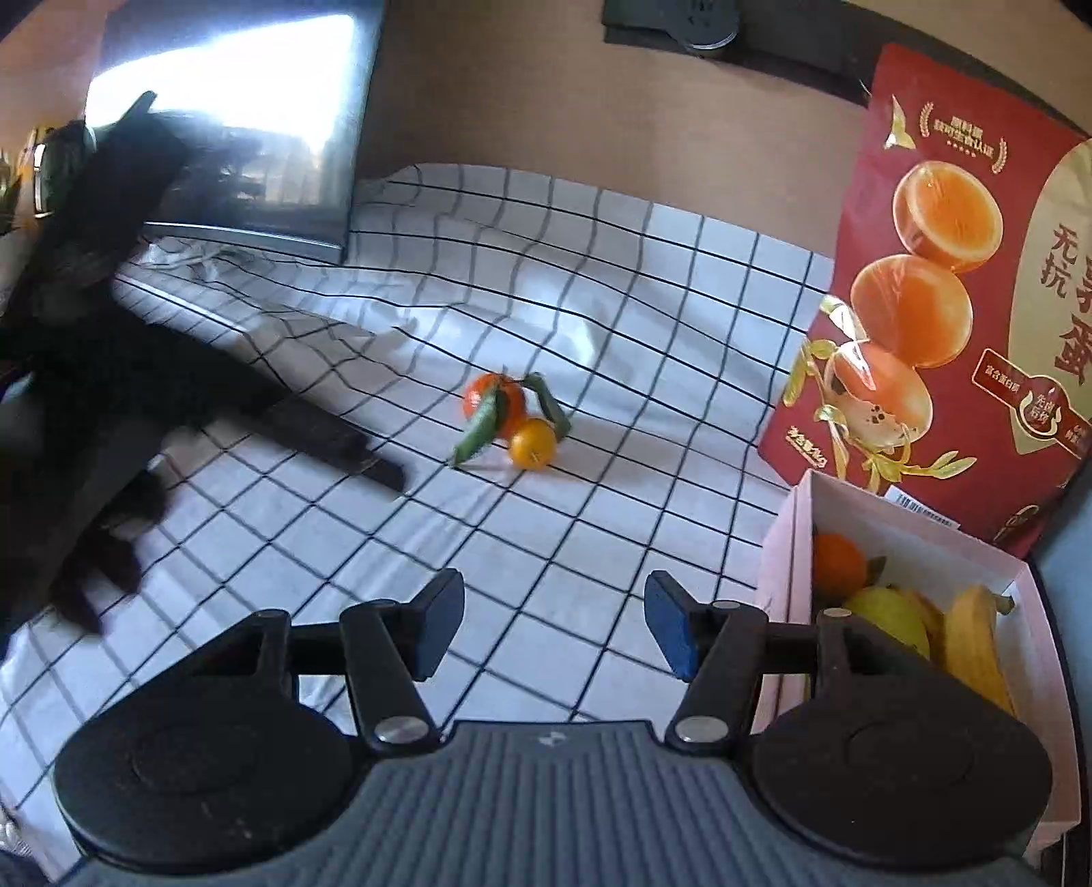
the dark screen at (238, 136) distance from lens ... 0.352 m
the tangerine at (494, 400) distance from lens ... 0.318 m
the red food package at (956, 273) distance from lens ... 0.225 m
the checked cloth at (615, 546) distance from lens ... 0.297 m
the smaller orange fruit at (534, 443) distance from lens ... 0.325 m
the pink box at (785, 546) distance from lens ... 0.253 m
